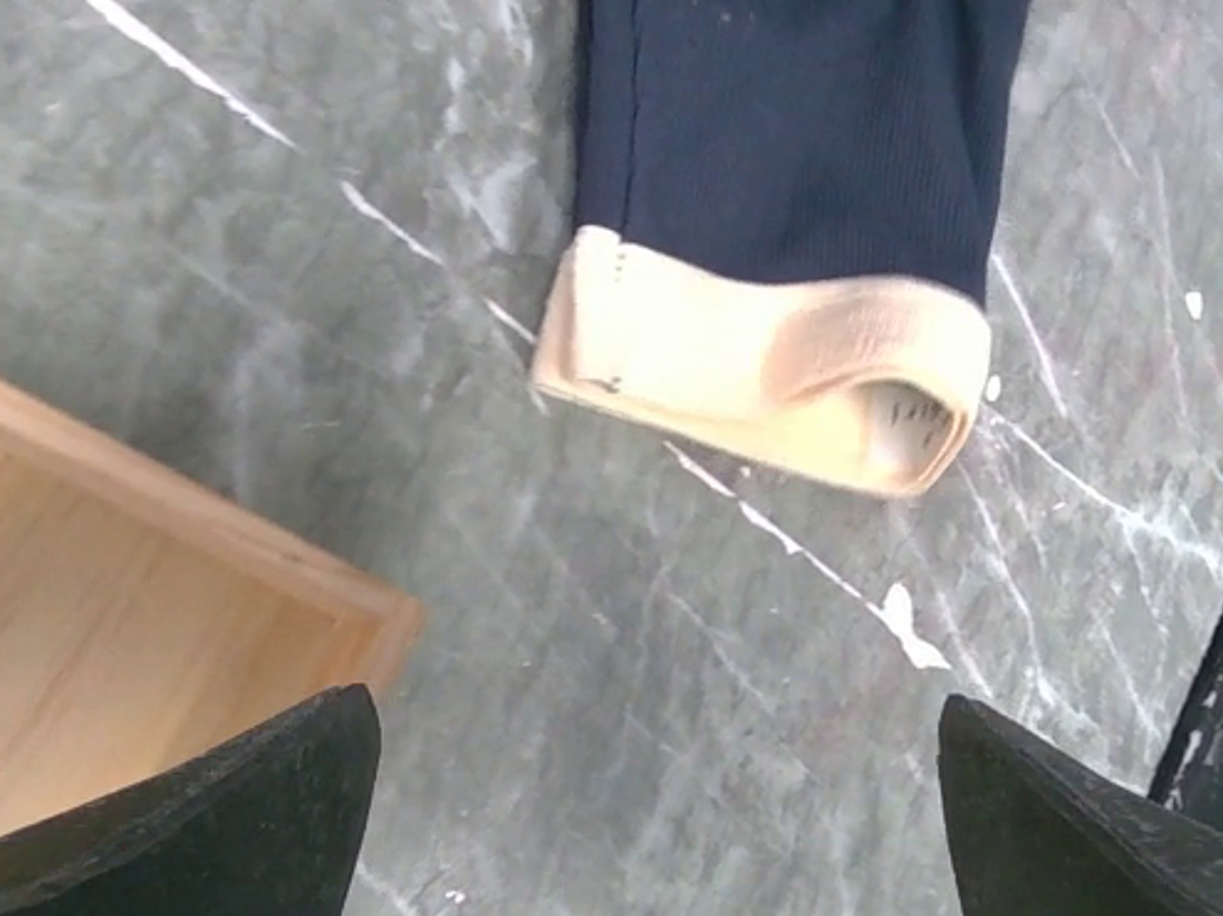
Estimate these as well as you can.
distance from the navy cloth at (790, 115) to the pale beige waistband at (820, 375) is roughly eight centimetres
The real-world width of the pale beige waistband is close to five centimetres.
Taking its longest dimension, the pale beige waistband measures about twelve centimetres.
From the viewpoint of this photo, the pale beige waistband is twenty-eight centimetres away.
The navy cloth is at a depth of twenty-nine centimetres.
